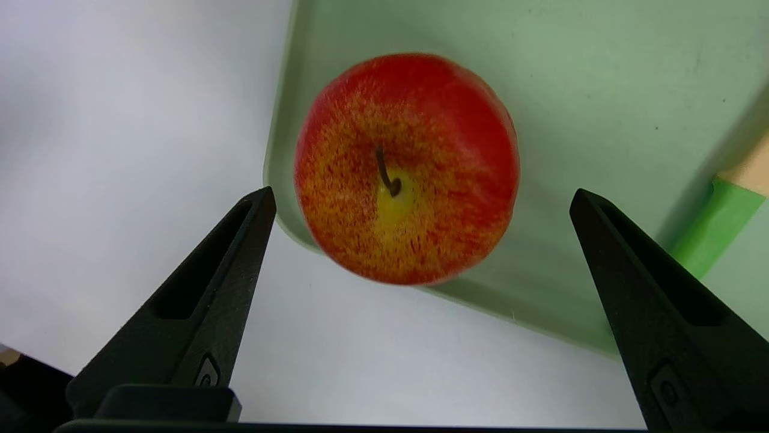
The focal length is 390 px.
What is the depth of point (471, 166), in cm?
11.0
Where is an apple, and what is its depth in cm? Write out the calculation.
Position in the image: (407, 168)
Edges: (406, 53), (406, 284)
Apparent span = 284 - 53 = 231 px
Physical span ~ 7.2 cm
Depth = focal length * physical span / apparent span = 390 * 7.2 / 231 = 12.2 cm
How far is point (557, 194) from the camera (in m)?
0.170
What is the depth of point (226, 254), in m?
0.095
